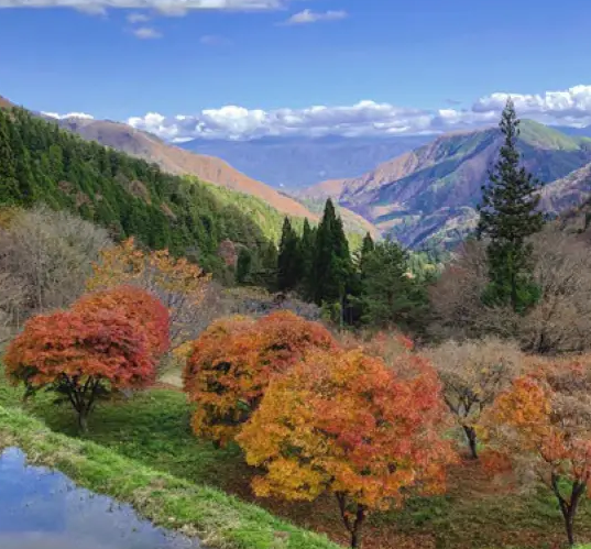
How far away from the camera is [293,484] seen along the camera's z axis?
20883 mm

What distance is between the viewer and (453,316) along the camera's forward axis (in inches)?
2205

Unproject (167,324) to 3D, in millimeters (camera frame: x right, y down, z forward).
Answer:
(-7719, 2957, 38779)

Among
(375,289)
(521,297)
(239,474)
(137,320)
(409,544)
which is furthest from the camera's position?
(375,289)

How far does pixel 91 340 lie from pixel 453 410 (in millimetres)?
18201

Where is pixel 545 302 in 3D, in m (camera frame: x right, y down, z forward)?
(18.55, 2.02, 46.50)

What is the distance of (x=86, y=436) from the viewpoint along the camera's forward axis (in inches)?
1222

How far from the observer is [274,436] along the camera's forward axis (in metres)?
21.8

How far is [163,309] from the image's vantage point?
38656 mm

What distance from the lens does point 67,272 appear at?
179 ft

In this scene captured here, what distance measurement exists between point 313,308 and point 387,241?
11967mm

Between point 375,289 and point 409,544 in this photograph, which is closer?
point 409,544

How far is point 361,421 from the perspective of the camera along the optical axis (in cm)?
2085

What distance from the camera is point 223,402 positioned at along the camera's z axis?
1155 inches

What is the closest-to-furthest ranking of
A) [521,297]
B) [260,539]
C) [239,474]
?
[260,539] → [239,474] → [521,297]

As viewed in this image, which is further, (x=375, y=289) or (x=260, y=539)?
(x=375, y=289)

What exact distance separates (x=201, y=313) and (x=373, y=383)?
34.6 meters

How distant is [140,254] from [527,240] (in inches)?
1404

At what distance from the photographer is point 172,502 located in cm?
2067

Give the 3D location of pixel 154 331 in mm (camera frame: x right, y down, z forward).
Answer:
(-7773, 3123, 35438)

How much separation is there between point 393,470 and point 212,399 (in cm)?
1052

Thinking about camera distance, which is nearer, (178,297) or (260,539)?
(260,539)

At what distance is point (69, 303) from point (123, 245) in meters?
14.9
